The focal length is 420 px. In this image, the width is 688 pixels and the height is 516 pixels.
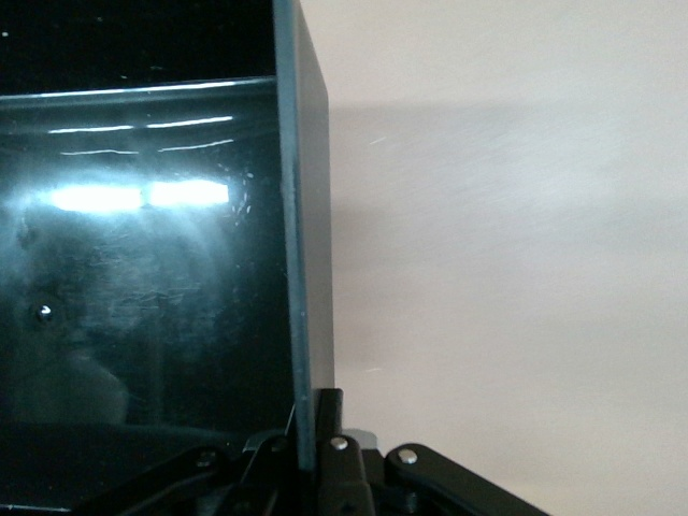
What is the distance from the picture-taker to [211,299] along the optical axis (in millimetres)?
195

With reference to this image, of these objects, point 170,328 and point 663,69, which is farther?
point 663,69

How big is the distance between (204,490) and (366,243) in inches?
7.41

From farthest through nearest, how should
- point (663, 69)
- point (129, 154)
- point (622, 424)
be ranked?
point (622, 424) > point (663, 69) > point (129, 154)

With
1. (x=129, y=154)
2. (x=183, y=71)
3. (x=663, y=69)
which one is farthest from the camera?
(x=663, y=69)

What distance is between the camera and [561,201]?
0.863 ft

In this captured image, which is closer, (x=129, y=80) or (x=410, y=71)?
(x=129, y=80)

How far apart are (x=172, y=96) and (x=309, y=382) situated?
5.83 inches

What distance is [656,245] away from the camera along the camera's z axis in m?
0.264

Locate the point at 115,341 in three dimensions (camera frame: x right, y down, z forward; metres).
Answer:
(-0.115, 0.041, 0.205)

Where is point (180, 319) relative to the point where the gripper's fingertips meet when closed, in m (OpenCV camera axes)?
(-0.069, -0.031, 0.035)

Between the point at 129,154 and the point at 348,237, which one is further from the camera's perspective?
the point at 348,237

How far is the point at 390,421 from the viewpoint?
0.950 ft

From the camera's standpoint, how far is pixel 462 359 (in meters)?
0.281

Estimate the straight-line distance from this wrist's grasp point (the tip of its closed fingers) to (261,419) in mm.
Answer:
52

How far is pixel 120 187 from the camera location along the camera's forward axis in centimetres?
19.5

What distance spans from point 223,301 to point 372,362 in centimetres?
12.7

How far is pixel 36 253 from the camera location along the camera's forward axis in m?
0.206

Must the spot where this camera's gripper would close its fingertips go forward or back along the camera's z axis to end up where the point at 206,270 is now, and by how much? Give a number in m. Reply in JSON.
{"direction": "forward", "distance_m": 0.030}

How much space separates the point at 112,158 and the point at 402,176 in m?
0.162

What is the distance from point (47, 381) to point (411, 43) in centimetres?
27.8

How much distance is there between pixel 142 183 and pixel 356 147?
0.421 ft

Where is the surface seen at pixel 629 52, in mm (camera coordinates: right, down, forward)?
(170, -125, 248)

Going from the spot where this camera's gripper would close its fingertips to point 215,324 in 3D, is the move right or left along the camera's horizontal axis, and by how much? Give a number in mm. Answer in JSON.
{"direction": "left", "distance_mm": 51}

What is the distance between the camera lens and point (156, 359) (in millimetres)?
203

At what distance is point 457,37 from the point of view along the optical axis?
251mm

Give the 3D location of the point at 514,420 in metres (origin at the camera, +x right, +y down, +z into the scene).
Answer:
(0.116, 0.112, 0.286)
